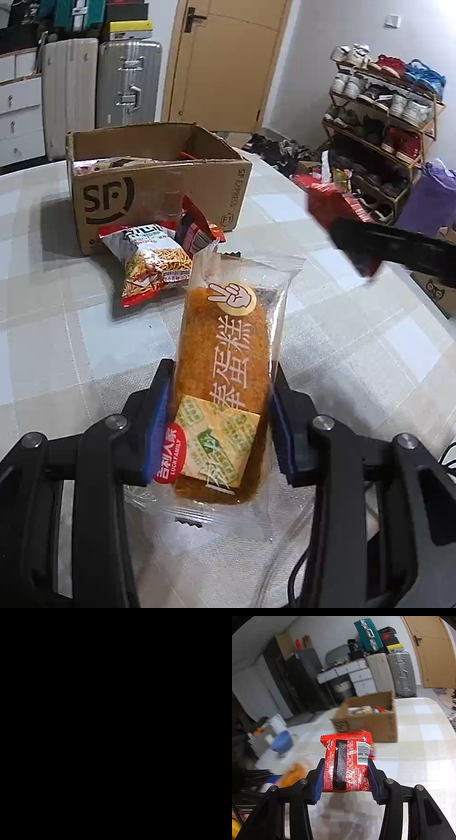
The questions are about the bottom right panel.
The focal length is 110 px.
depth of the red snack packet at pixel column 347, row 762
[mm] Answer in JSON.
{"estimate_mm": 105}

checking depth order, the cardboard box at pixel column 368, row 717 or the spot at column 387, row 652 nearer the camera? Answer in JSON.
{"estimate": "cardboard box at pixel column 368, row 717"}

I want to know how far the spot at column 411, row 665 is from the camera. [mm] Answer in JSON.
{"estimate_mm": 1068}

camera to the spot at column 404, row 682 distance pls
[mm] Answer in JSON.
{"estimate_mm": 1270}

